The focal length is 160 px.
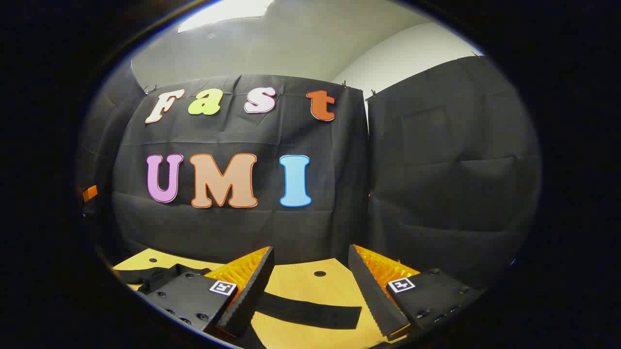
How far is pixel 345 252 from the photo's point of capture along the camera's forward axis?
898 mm

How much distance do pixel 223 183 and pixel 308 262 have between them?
2.127 ft

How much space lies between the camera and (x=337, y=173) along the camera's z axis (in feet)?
2.994

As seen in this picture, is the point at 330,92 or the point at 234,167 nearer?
the point at 234,167

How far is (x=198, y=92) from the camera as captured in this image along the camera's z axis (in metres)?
0.708

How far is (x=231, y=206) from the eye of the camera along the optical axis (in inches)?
29.40

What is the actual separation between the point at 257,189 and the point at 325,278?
59.6 centimetres

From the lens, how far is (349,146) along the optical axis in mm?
968

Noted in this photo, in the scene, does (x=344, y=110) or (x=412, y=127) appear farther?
(x=344, y=110)

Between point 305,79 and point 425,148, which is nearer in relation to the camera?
point 425,148

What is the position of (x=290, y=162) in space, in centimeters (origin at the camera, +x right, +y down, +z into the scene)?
(-8.1, -17.2, 86.1)

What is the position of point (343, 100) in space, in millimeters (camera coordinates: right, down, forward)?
(288, -769, 1022)

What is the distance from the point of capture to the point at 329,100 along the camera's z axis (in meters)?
0.994

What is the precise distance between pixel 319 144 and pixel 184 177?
80.3cm

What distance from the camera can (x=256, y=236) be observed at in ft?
2.520

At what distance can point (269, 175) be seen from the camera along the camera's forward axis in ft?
2.730

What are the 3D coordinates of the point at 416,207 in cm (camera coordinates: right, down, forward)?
(59.1, 10.9, 70.0)

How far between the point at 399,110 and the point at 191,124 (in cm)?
127.8

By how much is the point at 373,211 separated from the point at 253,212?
752 mm

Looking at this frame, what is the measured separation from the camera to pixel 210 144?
2.380ft

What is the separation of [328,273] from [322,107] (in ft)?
3.707
